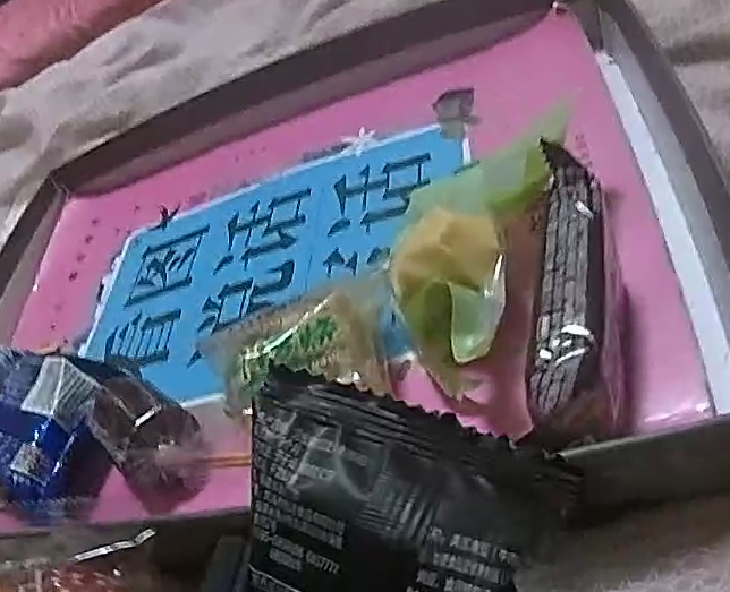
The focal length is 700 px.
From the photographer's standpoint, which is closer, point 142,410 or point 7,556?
point 7,556

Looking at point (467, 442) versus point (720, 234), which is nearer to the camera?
point (467, 442)

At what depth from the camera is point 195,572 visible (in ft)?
0.56

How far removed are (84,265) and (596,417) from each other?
27.0cm

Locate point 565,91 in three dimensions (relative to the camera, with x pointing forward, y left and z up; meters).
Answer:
(0.246, -0.074, 0.078)

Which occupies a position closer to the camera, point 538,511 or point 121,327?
point 538,511

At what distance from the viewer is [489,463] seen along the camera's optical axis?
99mm

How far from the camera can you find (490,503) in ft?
0.31

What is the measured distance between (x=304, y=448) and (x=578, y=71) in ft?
0.67

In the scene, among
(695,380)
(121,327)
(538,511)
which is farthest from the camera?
(121,327)

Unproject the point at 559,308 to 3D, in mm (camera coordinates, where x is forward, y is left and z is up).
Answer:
(138, -40, -2)

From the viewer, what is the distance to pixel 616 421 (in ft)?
0.45

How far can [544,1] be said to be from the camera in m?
0.28

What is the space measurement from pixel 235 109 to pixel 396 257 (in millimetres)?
182

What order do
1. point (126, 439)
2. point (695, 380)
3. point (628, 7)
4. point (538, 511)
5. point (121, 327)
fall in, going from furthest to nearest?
point (121, 327) → point (628, 7) → point (126, 439) → point (695, 380) → point (538, 511)

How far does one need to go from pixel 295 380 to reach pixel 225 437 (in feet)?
0.34

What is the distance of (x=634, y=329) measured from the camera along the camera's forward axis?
0.17 meters

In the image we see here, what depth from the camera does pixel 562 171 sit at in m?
0.16

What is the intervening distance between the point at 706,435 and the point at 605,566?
0.04m

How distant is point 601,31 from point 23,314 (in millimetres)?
293

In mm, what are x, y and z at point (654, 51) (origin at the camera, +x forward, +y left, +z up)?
(198, -91, 80)

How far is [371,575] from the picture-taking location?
0.09 meters

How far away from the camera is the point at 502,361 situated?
0.17 metres
